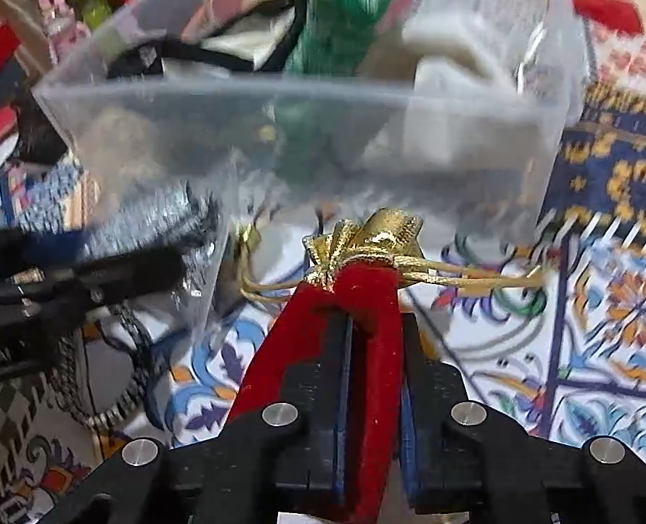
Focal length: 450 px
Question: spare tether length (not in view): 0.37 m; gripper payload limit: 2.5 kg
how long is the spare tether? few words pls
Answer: 0.37 m

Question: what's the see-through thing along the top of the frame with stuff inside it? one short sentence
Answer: It's a clear plastic storage container.

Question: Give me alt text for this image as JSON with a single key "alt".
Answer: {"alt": "Black robot gripper fingers around a red fabric item with a gold bow, on a colorful patterned cloth with a clear plastic container behind"}

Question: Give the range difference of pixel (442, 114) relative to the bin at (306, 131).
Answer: -2.9 cm

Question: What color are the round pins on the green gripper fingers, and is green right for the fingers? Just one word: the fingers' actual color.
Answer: Black

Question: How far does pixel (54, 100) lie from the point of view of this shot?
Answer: 19.3 cm

